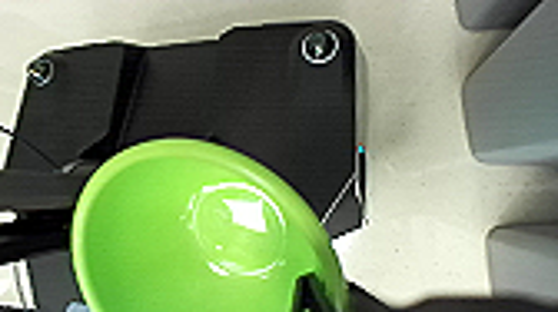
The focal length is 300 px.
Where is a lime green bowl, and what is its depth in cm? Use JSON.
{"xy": [200, 237], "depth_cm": 16.7}
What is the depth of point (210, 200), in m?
0.163
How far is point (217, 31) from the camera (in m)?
0.851
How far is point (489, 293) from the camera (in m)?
0.629
